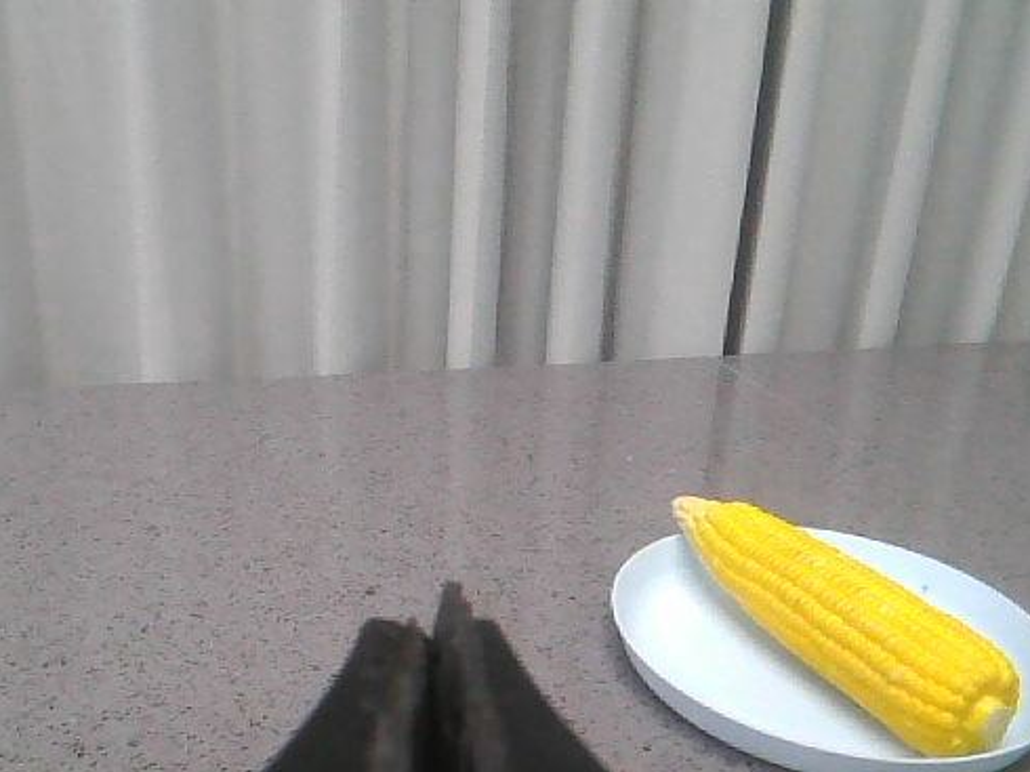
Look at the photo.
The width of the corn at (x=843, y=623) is 5 centimeters.
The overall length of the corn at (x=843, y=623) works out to 18 centimeters.
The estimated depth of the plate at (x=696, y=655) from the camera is 45 centimeters.
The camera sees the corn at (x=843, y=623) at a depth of 41 centimeters.
